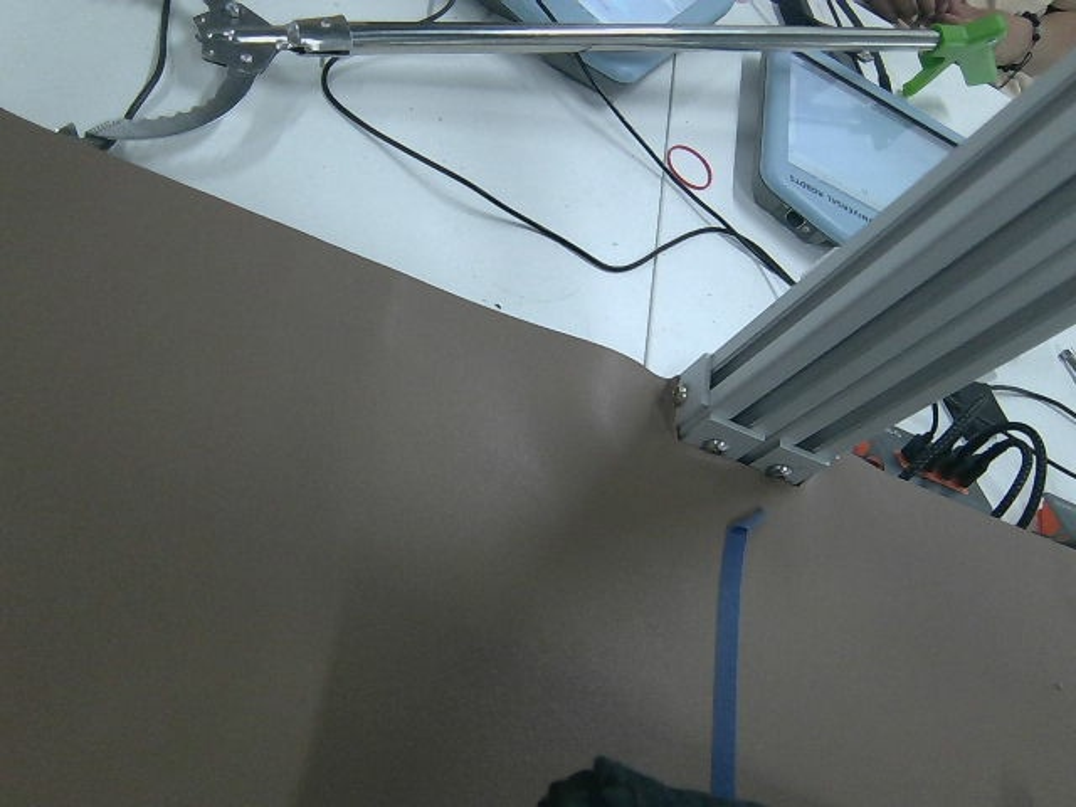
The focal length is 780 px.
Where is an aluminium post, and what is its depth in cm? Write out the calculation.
Position in the image: (873, 363)
Edges: (866, 231), (984, 373)
Apparent size = √((984 - 866)² + (373 - 231)²) = 185 px
True size ≈ 6.4 cm
Depth = focal length · true size / apparent size = 780 · 6.4 / 185 = 27.0 cm
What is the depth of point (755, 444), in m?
0.323
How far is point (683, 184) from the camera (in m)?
0.593
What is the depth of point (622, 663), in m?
0.277
